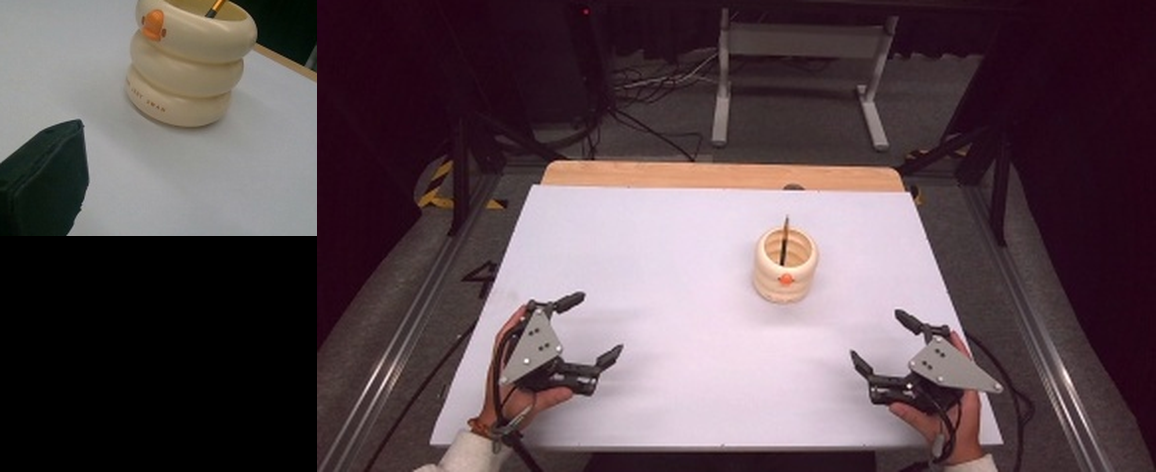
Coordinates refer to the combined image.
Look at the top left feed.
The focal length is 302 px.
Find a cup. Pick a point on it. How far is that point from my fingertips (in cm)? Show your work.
Where the fingertips would meet: at (214, 130), depth ≈ 11.2 cm
Cup: at (189, 60), depth ≈ 22.9 cm
Forward = object depth − fingertip depth = 22.9 − 11.2 = 11.7 cm
Right of the fingertips ≈ -1.0 cm
Down from the fingertips ≈ -4.7 cm
Distance = √(forward² + right² + down²) = √(11.7² + (-1.0)² + (-4.7)²) = 12.6 cm
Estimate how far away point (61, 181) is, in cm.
7.5
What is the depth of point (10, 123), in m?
0.220
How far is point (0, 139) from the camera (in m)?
0.206
